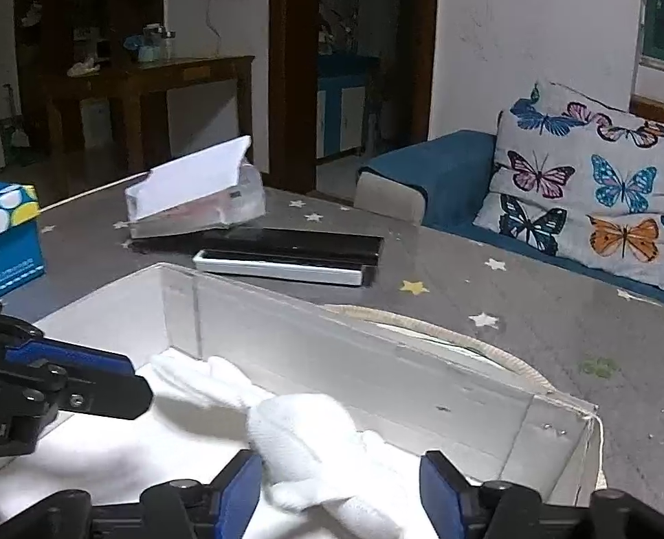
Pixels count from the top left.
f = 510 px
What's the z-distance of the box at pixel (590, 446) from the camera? Depth: 19.6 centimetres.
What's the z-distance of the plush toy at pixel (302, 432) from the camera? Depth: 22.5 centimetres.
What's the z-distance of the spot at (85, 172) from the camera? Depth: 326.7 centimetres.
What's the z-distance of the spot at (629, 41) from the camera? Depth: 150.4 centimetres.
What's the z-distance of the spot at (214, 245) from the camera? Depth: 46.5 centimetres.
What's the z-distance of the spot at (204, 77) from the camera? Depth: 226.8 centimetres.
